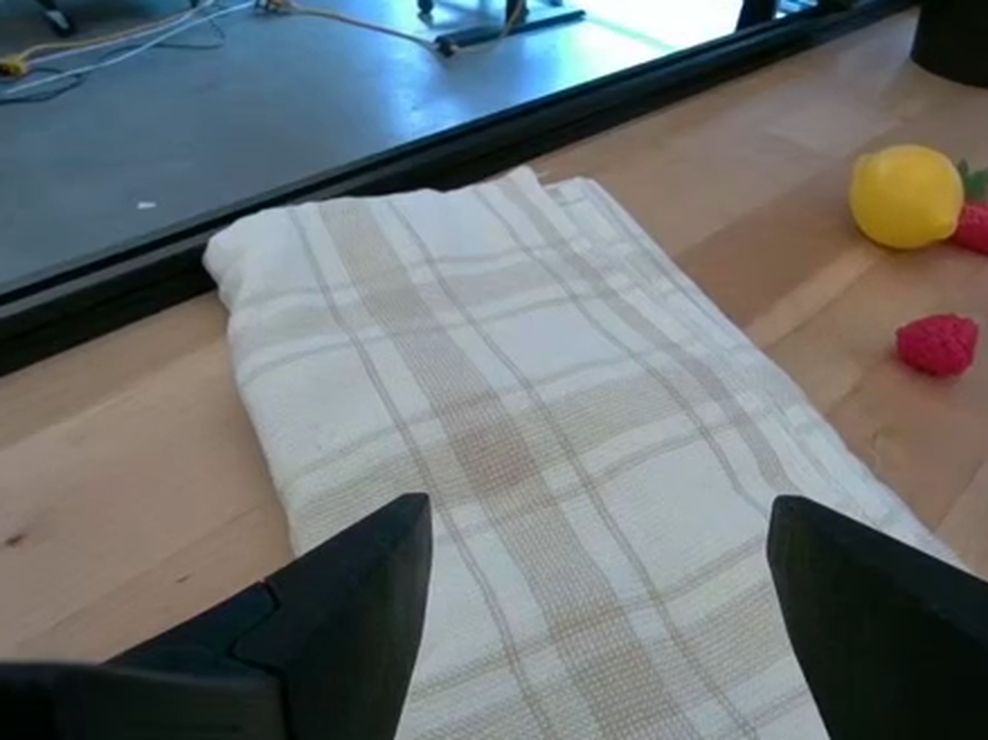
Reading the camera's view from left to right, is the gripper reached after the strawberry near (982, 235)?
no
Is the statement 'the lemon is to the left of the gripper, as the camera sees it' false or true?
false
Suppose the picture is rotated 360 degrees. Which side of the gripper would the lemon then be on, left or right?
right
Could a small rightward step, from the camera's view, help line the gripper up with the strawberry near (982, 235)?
yes
